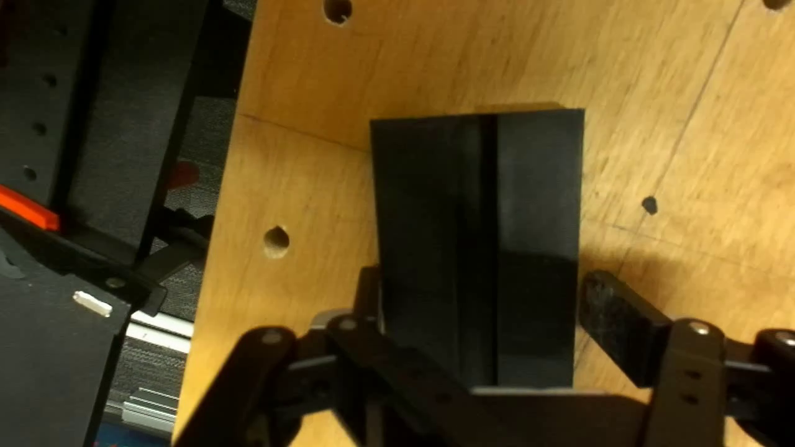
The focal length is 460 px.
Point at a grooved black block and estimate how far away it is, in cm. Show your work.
Position in the image: (479, 172)
Edge pixels: (380, 254), (577, 247)
Size in the image = sqrt((577 - 380)**2 + (254 - 247)**2) = 197 px
True size ~ 6.2 cm
Distance from the camera = focal length * true size / size in the image = 460 * 6.2 / 197 = 14.5 cm
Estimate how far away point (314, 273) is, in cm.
16.7
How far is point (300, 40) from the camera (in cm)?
14.7
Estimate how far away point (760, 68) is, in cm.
14.1
